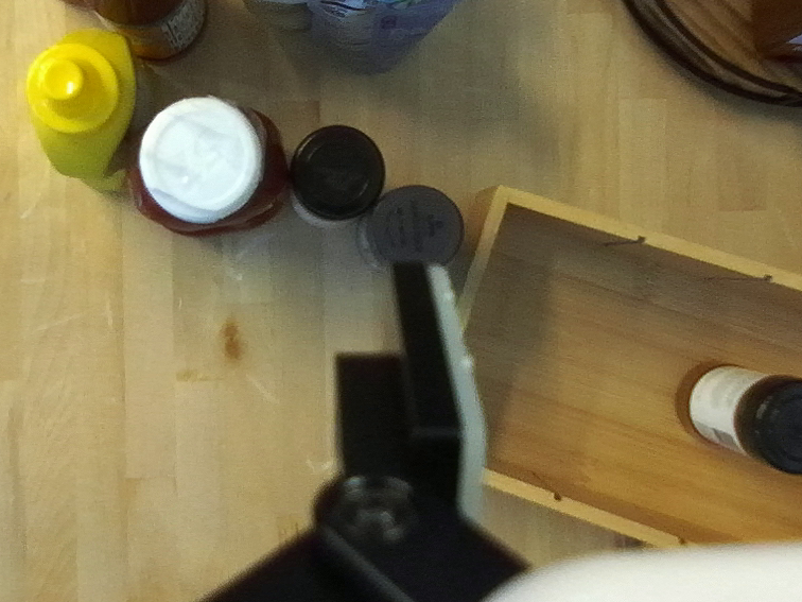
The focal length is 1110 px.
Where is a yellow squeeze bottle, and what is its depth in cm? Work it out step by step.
Location: (84, 70)
Endpoints: (28, 97), (132, 115)
Apparent size = √((132 - 28)² + (115 - 97)²) = 106 px
True size ≈ 4.5 cm
Depth = focal length × true size / apparent size = 1110 × 4.5 / 106 = 47.1 cm
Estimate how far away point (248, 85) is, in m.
0.625
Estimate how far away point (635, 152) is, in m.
0.629
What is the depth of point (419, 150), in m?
0.627
